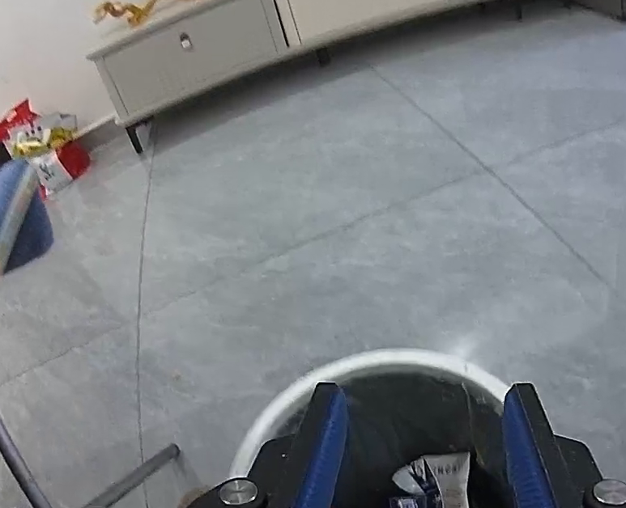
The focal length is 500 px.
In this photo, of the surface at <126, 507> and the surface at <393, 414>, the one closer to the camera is the surface at <393, 414>.
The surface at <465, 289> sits 0.76 meters from the camera.
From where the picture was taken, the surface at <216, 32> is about 1.49 meters away.
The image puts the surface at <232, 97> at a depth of 1.75 meters.
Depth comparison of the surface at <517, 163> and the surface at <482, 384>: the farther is the surface at <517, 163>.
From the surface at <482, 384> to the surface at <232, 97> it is 1.61 meters.
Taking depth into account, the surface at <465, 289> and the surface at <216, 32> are 1.20 meters apart.
